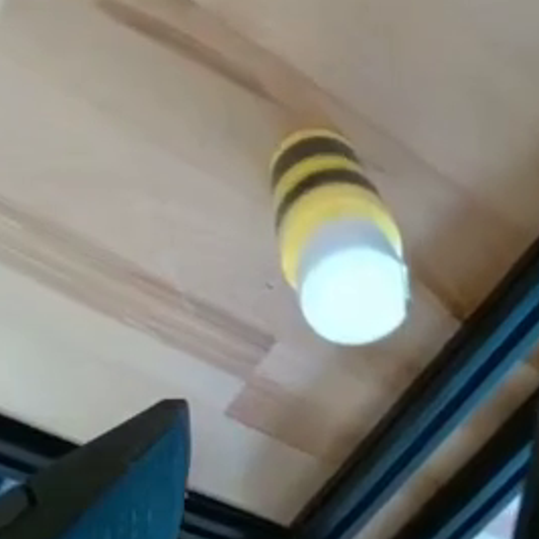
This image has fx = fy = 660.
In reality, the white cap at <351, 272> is 2.7 cm wide.
